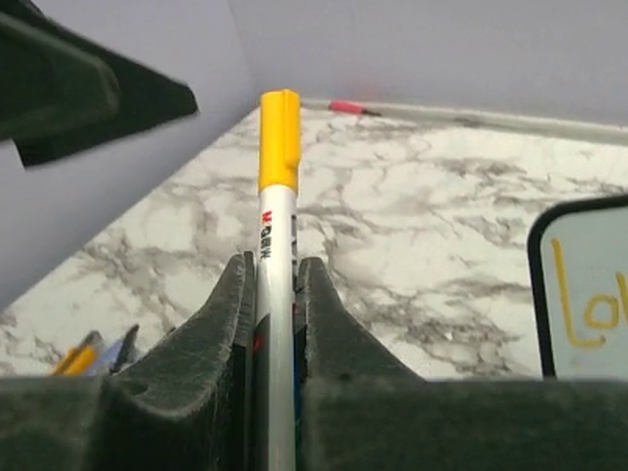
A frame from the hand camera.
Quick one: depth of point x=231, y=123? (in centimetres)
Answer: ~95 centimetres
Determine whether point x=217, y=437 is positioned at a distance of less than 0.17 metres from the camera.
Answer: yes
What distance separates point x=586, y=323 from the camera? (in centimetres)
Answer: ~28 centimetres
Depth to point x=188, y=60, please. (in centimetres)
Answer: ~86 centimetres
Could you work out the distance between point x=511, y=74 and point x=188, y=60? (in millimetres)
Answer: ~442 millimetres
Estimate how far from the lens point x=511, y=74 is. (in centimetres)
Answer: ~71 centimetres
